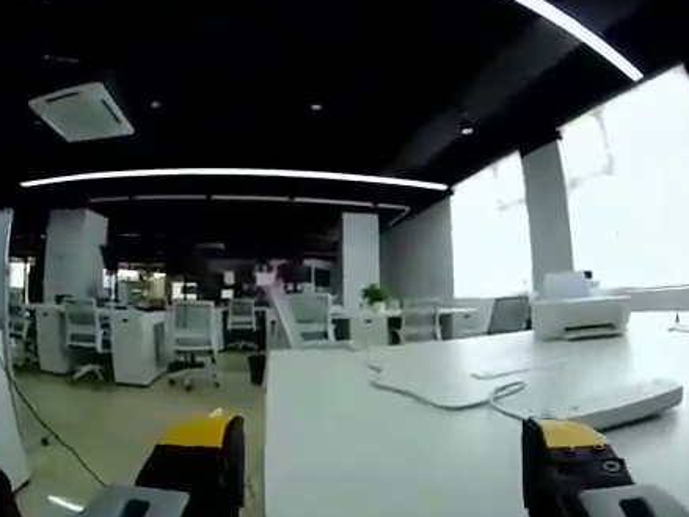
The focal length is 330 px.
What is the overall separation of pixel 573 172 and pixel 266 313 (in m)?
4.914

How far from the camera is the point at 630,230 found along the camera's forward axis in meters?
2.041

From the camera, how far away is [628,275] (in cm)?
204.6

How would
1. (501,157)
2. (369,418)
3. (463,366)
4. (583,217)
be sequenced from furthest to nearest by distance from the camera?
(501,157)
(583,217)
(463,366)
(369,418)

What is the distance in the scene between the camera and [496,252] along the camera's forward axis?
3.987 metres

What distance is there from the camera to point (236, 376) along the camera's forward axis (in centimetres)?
362.3

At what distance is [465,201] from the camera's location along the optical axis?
4.676 m

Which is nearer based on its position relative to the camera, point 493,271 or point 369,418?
point 369,418

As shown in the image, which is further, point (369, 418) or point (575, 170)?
point (575, 170)

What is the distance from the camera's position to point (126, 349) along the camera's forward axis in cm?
274.2

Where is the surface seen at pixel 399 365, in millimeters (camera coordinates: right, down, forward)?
(146, 289, 853)

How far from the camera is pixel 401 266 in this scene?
254.36 inches

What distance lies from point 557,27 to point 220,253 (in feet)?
18.430

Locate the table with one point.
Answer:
(386, 505)

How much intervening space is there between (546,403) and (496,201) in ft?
13.320

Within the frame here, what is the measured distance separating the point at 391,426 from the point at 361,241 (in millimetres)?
5675

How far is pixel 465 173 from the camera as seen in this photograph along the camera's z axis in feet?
14.662

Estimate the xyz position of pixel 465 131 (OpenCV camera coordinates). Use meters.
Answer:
(1.204, -1.310, 3.026)
